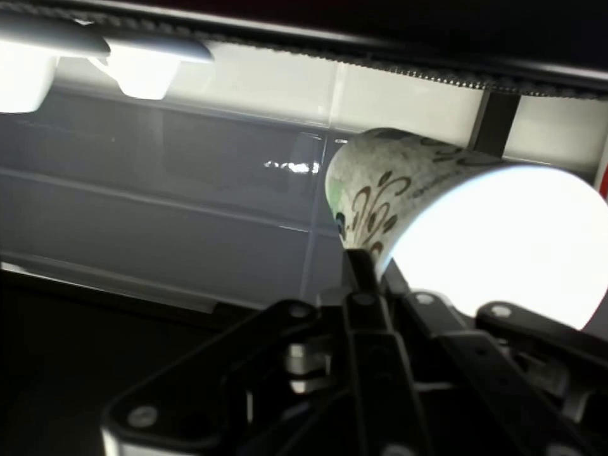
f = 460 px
Operator: What depth does the camera see the paper cup seen at (x=373, y=190) at? Roughly is fine.
Robot: 18 cm
Operator: What depth does the camera see the spot at (x=436, y=114) at? Roughly is fine.
Robot: 43 cm
Operator: What depth does the camera see the spot at (x=191, y=260) at? Roughly is fine.
Robot: 52 cm
Operator: What depth does the camera see the spot at (x=441, y=117) at? Roughly is fine.
Robot: 43 cm
Operator: What depth does the camera see the spot at (x=90, y=312) at? Roughly is fine.
Robot: 50 cm
Operator: What depth does the camera see the spot at (x=82, y=170) at? Roughly is fine.
Robot: 49 cm
Operator: distance from camera to the spot at (x=342, y=31)? Roughly is fine.
Robot: 11 cm
Operator: What's the distance from my viewpoint to the spot at (x=202, y=19)? Roughly is fine.
Robot: 11 cm
